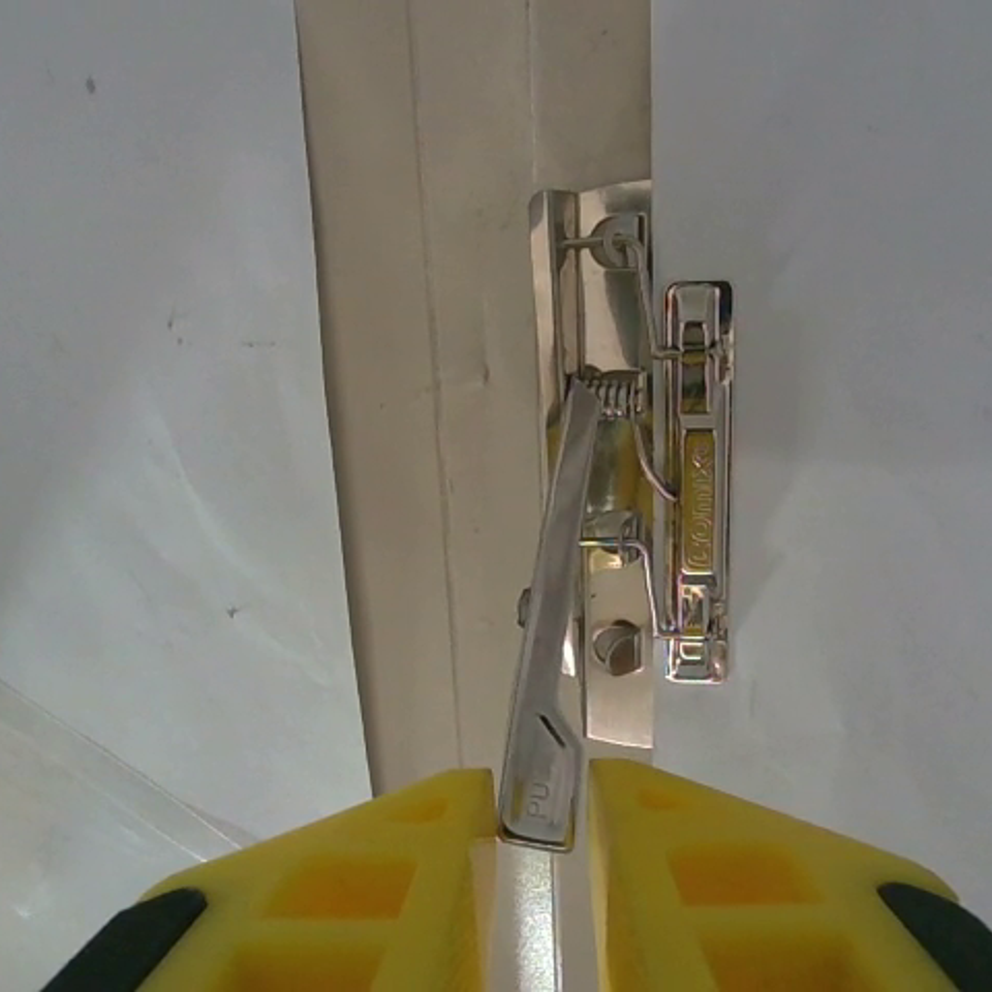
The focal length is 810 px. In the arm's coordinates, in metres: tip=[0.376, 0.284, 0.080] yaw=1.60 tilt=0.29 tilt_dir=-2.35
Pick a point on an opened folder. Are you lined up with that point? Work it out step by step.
Opened folder: at (397, 373)
Where the gripper would land: (545, 795)
Gap right in the picture ≈ -0.038 m
Gap up in the picture ≈ 0.044 m
Picture right, in the arm's axes = (cos(yaw), sin(yaw)) = (cos(1.60), sin(1.60)) = (-0.029, 1.000)
Picture up, in the arm's axes = (-sin(yaw), cos(yaw)) = (-1.000, -0.029)
Move = gap right × picture right + gap up × picture up = -0.038 × (-0.029, 1.000) + 0.044 × (-1.000, -0.029) = (-0.043, -0.039) m
Goal = tip + move = (0.376, 0.284) + (-0.043, -0.039) = (0.333, 0.245) m
Distance to move = √((-0.043)² + (-0.039)²) = 0.058 m
Lined up (within 0.02 m)? 0.058 ≥ 0.02, so no
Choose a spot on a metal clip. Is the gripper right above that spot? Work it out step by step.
Metal clip: at (693, 486)
Where the gripper would land: (545, 795)
Gap right in the picture ≈ 0.016 m
Gap up in the picture ≈ 0.025 m
Picture right, in the arm's axes = (cos(yaw), sin(yaw)) = (cos(1.60), sin(1.60)) = (-0.029, 1.000)
Picture up, in the arm's axes = (-sin(yaw), cos(yaw)) = (-1.000, -0.029)
Move = gap right × picture right + gap up × picture up = 0.016 × (-0.029, 1.000) + 0.025 × (-1.000, -0.029) = (-0.025, 0.015) m
Goal = tip + move = (0.376, 0.284) + (-0.025, 0.015) = (0.351, 0.299) m
Distance to move = √((-0.025)² + 0.015²) = 0.029 m
Lined up (within 0.02 m)? 0.029 ≥ 0.02, so no
